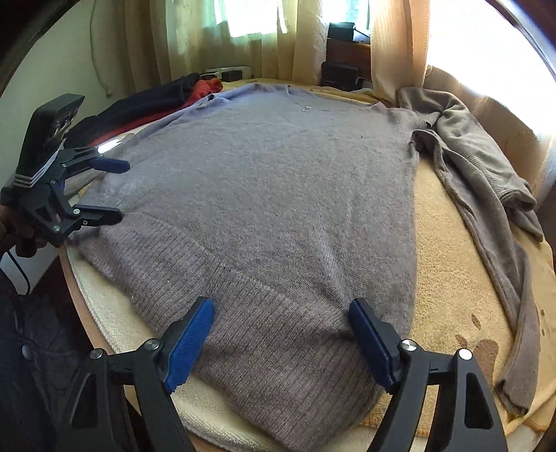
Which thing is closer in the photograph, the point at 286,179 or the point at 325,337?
the point at 325,337

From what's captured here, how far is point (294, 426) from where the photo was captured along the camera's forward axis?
76mm

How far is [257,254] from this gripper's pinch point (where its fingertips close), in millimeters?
35

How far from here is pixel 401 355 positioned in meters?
0.064

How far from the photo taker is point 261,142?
232 mm

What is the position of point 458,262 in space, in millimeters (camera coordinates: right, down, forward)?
(150, 15, 135)

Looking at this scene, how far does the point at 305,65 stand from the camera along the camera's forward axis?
17.30 inches

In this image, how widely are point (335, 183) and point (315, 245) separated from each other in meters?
0.075

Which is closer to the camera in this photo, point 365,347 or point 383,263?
point 365,347

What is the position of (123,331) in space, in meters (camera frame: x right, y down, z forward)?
(-0.103, 0.057, 0.103)

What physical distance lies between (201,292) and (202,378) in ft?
0.168

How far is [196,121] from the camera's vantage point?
0.293 meters

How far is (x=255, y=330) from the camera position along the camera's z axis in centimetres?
10.7

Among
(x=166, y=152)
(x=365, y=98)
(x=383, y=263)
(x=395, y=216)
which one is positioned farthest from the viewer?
(x=365, y=98)

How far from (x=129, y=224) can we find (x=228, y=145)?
0.470ft

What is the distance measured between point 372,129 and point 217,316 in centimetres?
32.6

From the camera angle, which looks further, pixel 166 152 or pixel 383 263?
pixel 166 152

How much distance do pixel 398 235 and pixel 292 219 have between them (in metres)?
0.083

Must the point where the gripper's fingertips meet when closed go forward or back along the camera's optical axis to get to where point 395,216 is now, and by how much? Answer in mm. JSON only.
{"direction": "forward", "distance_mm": 30}

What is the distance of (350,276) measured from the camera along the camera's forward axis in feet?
0.415

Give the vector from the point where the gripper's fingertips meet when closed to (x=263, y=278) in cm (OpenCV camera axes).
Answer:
(-1.2, -1.6, -0.4)

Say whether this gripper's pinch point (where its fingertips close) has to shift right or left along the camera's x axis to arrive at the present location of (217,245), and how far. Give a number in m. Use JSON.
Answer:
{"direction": "left", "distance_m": 0.045}

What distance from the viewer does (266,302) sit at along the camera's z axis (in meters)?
0.117

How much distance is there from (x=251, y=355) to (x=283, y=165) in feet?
0.554

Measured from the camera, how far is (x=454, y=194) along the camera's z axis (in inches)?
7.16

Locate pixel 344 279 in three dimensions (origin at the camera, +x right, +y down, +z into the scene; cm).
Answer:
(3.8, 2.2, 12.5)

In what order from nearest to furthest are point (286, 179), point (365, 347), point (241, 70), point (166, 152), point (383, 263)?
point (365, 347) < point (383, 263) < point (286, 179) < point (166, 152) < point (241, 70)
